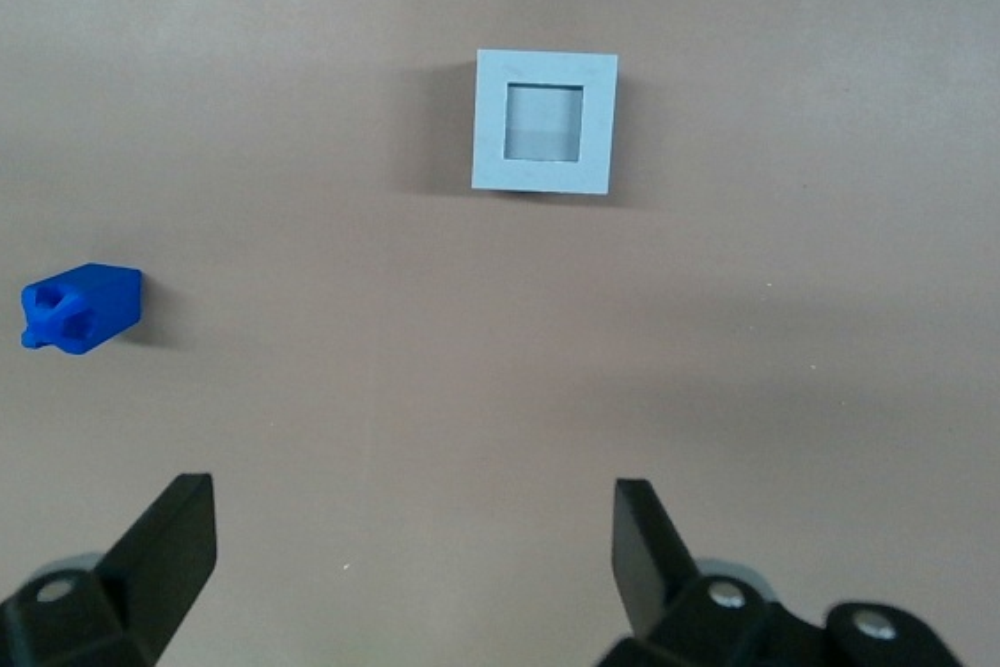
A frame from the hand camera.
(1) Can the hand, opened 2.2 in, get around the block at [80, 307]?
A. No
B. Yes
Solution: A.
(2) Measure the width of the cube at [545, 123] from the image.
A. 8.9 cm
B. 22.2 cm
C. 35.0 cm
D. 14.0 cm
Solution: A.
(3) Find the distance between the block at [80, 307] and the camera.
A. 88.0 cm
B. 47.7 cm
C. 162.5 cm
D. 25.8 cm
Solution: B.
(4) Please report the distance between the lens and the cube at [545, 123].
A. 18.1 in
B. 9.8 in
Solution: A.
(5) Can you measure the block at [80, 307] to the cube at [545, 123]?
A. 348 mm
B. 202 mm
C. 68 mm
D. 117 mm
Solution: A.
